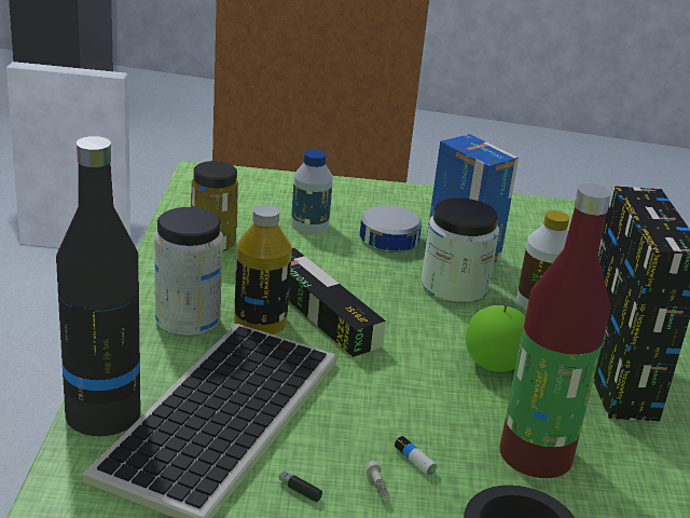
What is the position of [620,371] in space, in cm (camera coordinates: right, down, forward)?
(29.4, 12.0, 110.1)

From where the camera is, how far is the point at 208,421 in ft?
3.43

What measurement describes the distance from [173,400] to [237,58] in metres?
1.62

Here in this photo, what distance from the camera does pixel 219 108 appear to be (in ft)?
8.57

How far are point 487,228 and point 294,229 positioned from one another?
0.31m

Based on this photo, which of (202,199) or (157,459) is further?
(202,199)

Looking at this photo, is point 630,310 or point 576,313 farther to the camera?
point 630,310

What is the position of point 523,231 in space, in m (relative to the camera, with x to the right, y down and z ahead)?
(0.262, -0.040, 1.516)

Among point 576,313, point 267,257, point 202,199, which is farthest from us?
point 202,199

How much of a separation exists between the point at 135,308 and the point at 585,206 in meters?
0.43

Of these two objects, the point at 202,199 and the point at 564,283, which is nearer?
the point at 564,283

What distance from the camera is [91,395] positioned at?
1.01 metres

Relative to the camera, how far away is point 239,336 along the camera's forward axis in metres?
1.18

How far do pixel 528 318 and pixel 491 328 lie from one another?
17.6 cm

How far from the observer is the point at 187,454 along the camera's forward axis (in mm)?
996

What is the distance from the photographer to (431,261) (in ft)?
4.29

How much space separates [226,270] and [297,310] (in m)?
0.13

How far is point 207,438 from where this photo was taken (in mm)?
1017

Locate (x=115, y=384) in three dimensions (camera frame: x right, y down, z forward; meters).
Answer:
(-0.224, 0.123, 1.009)

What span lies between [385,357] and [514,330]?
0.15 m

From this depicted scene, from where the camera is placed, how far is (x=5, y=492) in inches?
85.72

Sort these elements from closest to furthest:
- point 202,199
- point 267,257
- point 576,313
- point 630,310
point 576,313 < point 630,310 < point 267,257 < point 202,199

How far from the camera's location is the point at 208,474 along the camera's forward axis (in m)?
0.97
